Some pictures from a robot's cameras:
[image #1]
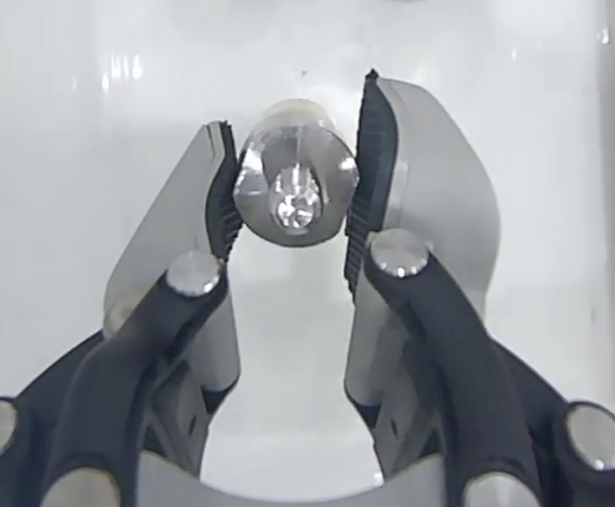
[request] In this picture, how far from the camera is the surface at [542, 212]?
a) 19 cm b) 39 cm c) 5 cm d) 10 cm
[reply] a
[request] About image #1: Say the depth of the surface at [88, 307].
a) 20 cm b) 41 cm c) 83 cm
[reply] a
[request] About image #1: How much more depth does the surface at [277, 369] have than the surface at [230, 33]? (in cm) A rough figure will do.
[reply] 3 cm
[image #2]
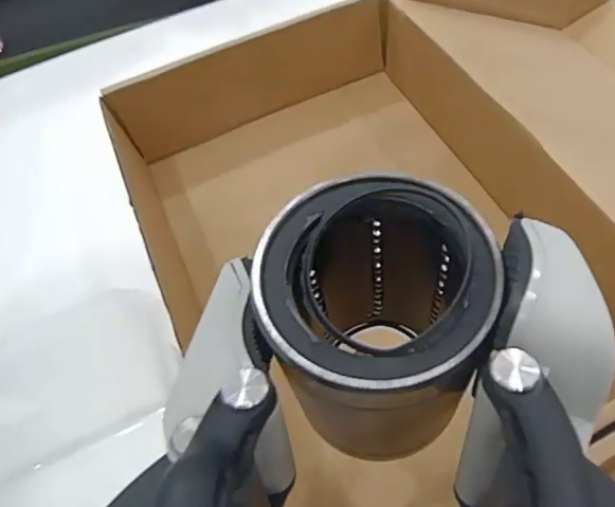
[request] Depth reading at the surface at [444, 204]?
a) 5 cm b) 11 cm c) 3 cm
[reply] b
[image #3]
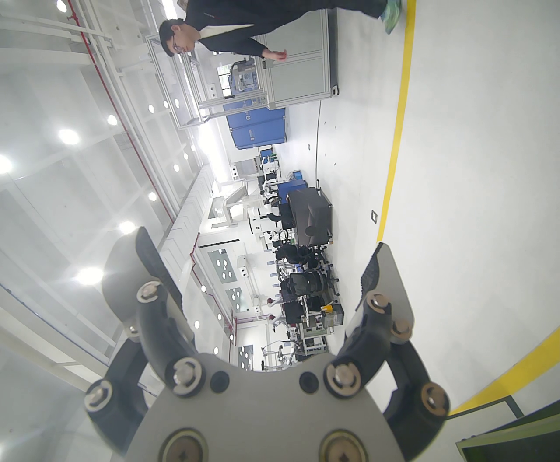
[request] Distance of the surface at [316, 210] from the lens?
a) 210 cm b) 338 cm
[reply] b
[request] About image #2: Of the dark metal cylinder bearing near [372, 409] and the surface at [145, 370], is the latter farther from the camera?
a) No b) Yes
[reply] b
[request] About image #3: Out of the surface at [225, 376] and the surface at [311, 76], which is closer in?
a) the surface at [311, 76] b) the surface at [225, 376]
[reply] b
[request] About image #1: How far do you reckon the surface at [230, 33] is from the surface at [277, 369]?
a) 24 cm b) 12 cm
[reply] b
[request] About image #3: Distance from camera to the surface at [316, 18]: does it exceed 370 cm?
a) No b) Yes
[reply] a
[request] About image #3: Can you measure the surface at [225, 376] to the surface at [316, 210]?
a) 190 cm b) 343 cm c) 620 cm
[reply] b
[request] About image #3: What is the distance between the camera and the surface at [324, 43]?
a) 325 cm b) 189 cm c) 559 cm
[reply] b
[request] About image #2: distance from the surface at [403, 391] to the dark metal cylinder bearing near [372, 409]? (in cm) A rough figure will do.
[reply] 1 cm
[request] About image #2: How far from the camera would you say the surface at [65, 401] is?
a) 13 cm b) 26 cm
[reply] b
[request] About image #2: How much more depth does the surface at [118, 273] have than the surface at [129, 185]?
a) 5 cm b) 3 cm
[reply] a
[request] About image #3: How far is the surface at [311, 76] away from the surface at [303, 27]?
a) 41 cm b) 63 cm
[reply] a
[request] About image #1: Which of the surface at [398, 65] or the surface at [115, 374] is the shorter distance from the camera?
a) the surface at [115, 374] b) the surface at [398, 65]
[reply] a
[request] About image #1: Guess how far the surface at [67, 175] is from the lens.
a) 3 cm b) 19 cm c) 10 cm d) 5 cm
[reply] b
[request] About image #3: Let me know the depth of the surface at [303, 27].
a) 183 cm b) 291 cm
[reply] a
